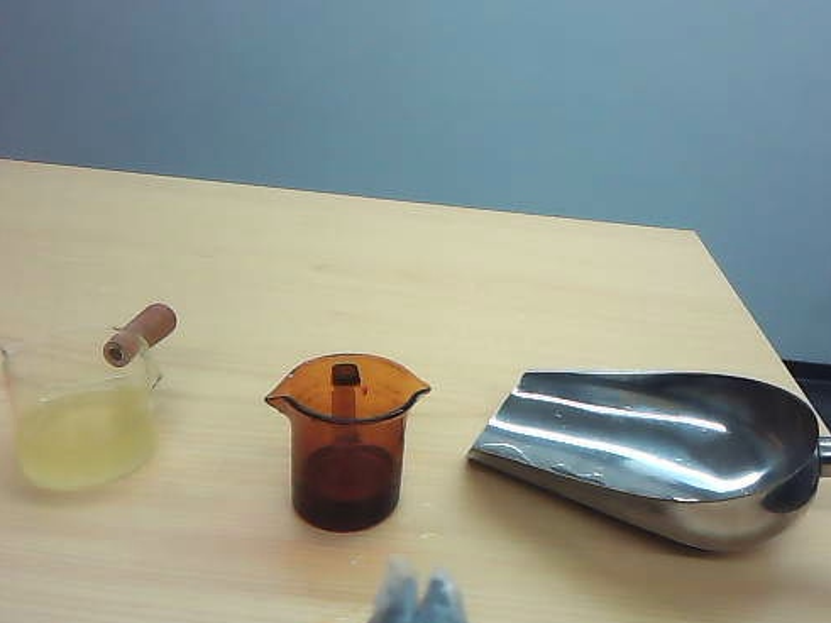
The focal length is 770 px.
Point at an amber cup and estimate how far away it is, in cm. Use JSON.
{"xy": [347, 441], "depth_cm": 32.4}
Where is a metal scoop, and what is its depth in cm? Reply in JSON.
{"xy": [655, 447], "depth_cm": 39.2}
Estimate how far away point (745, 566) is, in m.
0.351
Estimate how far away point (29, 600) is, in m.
0.293
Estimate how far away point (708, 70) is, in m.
1.756
